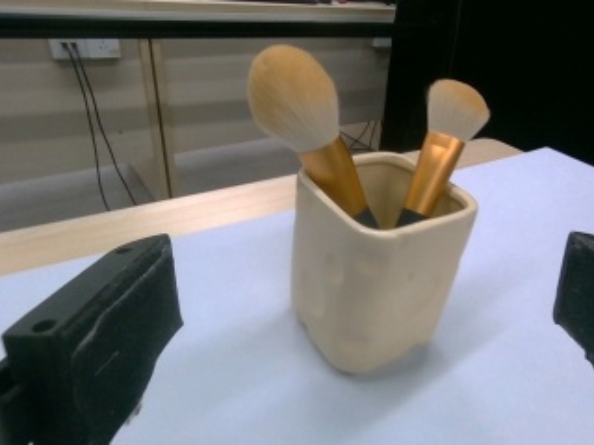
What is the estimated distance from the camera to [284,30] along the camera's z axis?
3.423ft

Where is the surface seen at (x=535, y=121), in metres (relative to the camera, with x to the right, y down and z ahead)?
(0.671, -0.285, 1.083)

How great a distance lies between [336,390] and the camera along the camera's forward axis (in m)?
0.236

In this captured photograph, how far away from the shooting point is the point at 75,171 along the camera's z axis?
4.266 feet

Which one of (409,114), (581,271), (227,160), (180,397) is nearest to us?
(581,271)

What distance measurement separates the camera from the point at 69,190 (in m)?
1.348

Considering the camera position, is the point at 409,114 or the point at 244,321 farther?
the point at 409,114

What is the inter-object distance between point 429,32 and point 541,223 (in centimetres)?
107.2

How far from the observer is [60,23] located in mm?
814

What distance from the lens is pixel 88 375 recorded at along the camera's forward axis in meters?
0.064

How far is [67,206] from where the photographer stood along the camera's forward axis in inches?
53.89

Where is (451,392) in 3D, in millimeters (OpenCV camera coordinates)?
(94, 103, 237)

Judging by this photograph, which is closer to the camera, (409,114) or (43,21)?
(43,21)

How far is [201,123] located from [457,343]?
53.10 inches

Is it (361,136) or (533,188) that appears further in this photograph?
(361,136)

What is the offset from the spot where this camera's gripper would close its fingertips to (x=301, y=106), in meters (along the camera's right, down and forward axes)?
(-0.015, -0.063, 0.079)

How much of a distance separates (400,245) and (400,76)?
1.281m

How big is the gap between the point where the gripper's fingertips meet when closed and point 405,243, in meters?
0.083

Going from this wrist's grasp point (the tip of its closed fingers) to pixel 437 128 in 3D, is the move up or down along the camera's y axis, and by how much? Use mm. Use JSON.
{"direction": "up", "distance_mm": 60}

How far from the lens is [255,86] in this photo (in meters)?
0.195

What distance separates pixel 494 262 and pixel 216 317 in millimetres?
242

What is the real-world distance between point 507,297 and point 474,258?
50mm

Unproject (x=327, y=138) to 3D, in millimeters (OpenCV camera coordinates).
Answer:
(16, -43, 206)

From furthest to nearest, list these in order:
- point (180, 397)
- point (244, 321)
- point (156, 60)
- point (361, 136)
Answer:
point (361, 136) → point (156, 60) → point (244, 321) → point (180, 397)

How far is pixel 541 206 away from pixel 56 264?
1.563 feet

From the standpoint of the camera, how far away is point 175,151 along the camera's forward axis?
1468 mm

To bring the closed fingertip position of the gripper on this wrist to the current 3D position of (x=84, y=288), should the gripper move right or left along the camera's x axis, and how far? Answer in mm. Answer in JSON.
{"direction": "left", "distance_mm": 54}
